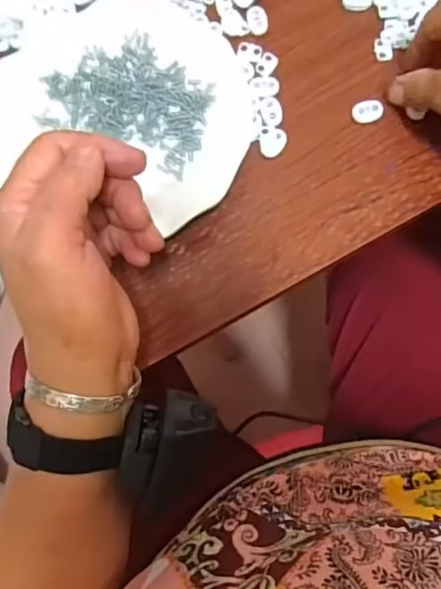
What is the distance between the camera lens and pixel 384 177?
1.227 ft

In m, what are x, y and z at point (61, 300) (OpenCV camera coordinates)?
(-0.066, 0.003, 0.220)

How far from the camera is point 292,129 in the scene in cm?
38.8

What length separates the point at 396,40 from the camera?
1.306 ft

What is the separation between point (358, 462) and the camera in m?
0.31

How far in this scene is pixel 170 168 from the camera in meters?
0.39

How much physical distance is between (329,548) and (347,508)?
5.2cm

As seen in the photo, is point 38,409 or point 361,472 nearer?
point 38,409

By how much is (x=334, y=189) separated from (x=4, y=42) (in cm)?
27.1

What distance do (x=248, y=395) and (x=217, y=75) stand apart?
23.79 inches

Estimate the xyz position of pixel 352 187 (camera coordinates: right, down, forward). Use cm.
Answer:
(9.7, -7.7, 37.7)

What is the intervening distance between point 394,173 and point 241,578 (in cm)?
28.6

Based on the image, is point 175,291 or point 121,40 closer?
point 175,291

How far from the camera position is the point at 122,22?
411 millimetres

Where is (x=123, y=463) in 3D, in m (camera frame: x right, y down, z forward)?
(-0.048, 0.084, 0.255)

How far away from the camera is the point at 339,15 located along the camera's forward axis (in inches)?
16.20

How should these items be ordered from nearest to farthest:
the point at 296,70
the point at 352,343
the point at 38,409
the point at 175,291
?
the point at 38,409, the point at 175,291, the point at 296,70, the point at 352,343

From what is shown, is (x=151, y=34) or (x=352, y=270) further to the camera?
(x=352, y=270)

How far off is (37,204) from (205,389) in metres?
0.69

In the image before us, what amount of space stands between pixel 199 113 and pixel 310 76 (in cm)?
8.9

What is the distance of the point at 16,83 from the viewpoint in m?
0.40

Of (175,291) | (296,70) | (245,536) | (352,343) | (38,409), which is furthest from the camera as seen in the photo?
(352,343)

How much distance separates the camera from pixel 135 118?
39.6 centimetres
